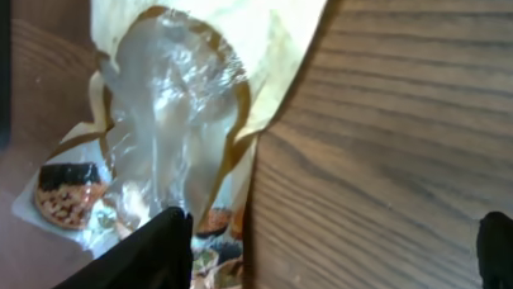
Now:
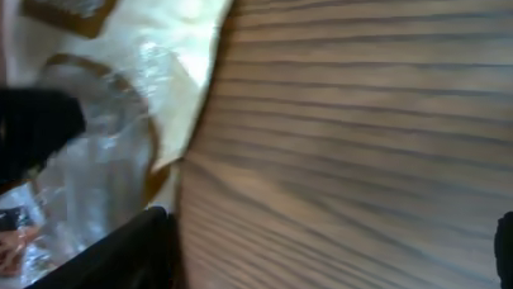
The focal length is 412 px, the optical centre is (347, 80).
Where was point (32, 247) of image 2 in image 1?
[99, 205]
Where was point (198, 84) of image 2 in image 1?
[299, 51]
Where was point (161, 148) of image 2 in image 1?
[249, 117]
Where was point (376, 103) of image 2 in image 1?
[509, 88]
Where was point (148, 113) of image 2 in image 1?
[242, 77]
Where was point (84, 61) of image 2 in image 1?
[181, 16]
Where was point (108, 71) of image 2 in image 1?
[205, 29]
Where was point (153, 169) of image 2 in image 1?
[237, 138]
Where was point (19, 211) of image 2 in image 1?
[88, 166]
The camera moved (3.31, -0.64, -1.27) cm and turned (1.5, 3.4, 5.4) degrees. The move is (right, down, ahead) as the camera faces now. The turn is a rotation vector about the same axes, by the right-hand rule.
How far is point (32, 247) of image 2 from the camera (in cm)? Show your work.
In image 1: (99, 205)
Lens distortion: small
Without the rotation = (99, 205) rotated by (-1.5, -3.4, -5.4) degrees = (76, 247)
Parallax in x = 76 − 32 = 44 px
Pixels from centre = 76 − 347 = -271 px
Depth = (focal length × move right − pixels from centre × move ahead) / parallax = (412 × 3.31 − (-271) × (-1.27)) / 44 = (1363.72 − 344.17) / 44 = 1019.55 / 44 = 23.2 cm
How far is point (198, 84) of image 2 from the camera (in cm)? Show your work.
In image 1: (299, 51)
Lens distortion: small
Without the rotation = (299, 51) rotated by (-1.5, -3.4, -5.4) degrees = (272, 67)
Parallax in x = 272 − 198 = 74 px
Pixels from centre = 272 − 347 = -75 px
Depth = (focal length × move right − pixels from centre × move ahead) / parallax = (412 × 3.31 − (-75) × (-1.27)) / 74 = (1363.72 − 95.25) / 74 = 1268.47 / 74 = 17.1 cm
